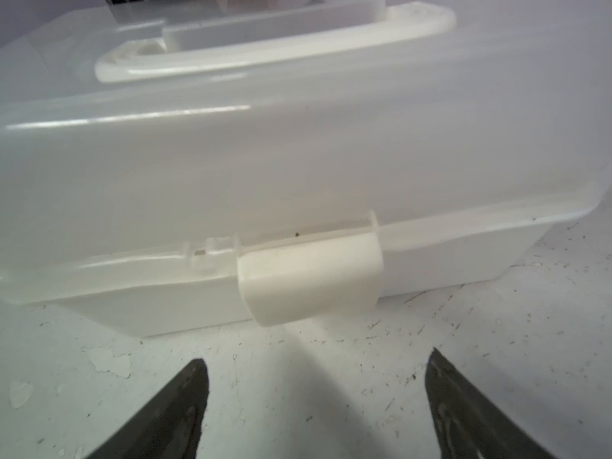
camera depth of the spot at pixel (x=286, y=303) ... 97 mm
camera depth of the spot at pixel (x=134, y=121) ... 69 mm
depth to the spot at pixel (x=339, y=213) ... 94 mm
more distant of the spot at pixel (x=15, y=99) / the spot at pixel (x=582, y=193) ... The spot at pixel (x=582, y=193)
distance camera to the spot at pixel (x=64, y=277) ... 99 mm
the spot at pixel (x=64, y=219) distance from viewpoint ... 84 mm
